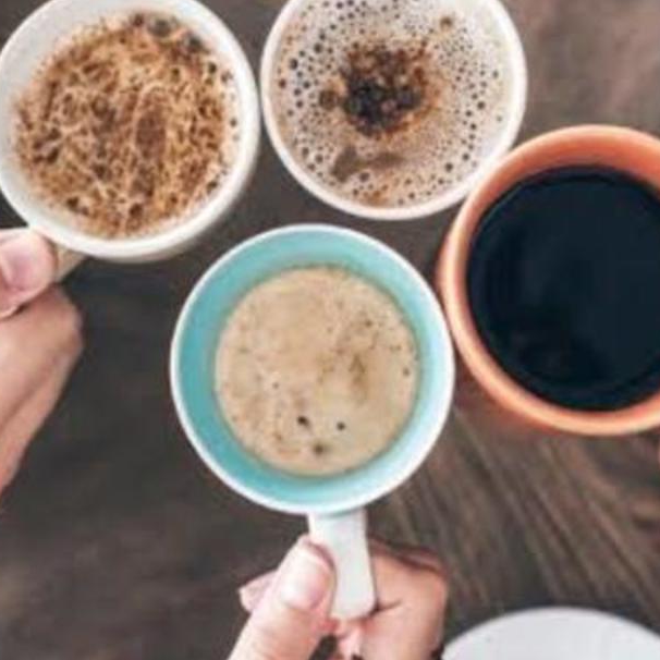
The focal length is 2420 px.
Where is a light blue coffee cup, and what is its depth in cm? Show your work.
Position in the image: (286, 486)
Edges: (280, 231), (359, 614)
Size in the image = sqrt((359 - 280)^2 + (614 - 231)^2) = 391 px
Actual size ≈ 12.8 cm
Distance = focal length * actual size / size in the image = 2420 * 12.8 / 391 = 79.2 cm
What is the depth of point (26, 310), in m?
0.790
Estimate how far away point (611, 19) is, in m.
0.937
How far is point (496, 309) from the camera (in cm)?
78.9
